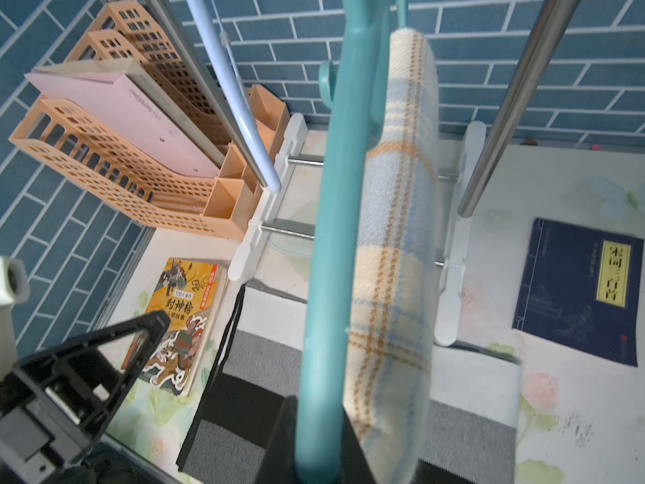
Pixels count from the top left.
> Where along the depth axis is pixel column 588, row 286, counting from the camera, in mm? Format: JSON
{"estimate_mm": 427}
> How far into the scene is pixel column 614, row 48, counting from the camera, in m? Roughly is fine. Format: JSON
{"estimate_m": 0.42}
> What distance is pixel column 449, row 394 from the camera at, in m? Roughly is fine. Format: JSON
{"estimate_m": 0.40}
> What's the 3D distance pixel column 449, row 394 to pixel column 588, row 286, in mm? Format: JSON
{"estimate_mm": 257}
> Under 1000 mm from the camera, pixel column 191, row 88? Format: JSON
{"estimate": true}
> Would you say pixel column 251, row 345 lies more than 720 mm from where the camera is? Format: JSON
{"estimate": false}
